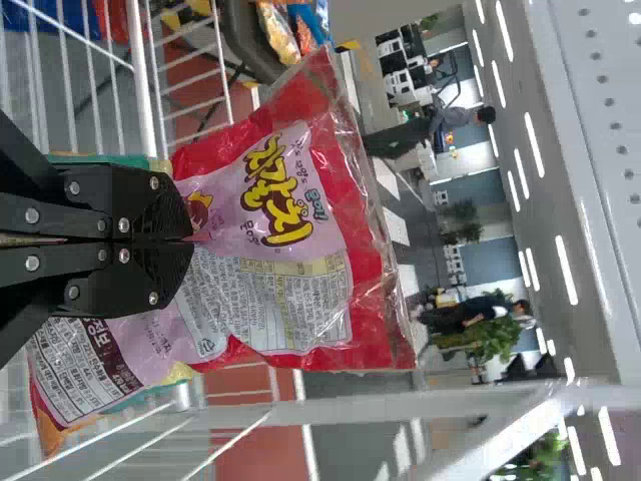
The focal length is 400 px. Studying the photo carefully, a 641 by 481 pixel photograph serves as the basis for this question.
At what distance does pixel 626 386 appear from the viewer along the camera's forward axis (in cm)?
24.1

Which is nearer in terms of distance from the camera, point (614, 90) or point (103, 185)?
point (103, 185)

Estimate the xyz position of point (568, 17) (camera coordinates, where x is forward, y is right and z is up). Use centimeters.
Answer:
(26.2, 16.3, 14.8)

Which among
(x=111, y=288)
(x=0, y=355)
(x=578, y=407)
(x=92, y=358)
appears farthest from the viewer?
(x=578, y=407)

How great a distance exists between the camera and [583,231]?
25.3 centimetres

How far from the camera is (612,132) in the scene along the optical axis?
0.821 feet

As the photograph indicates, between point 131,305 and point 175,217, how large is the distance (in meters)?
0.038

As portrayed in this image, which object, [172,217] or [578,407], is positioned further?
[578,407]

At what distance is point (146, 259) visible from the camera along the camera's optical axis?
5.59 inches

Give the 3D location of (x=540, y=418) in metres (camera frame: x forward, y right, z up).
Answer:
(0.221, 0.122, -0.102)

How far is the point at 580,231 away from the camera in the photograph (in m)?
0.258

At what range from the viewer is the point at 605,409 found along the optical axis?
0.249 meters

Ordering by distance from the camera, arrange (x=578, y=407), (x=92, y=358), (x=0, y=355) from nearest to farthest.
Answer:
1. (x=0, y=355)
2. (x=92, y=358)
3. (x=578, y=407)

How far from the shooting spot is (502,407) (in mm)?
262

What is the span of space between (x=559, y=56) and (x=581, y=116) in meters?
0.044

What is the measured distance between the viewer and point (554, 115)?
261 mm

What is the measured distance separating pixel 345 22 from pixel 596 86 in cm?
216.5

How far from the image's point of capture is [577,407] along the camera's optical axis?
248 millimetres

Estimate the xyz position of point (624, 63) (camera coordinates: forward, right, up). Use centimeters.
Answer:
(25.0, 19.1, 11.2)

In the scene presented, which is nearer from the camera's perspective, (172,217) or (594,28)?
(172,217)

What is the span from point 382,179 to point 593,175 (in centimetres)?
566.7

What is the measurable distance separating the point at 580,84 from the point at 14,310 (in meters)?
0.317

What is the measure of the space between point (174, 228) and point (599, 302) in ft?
0.845
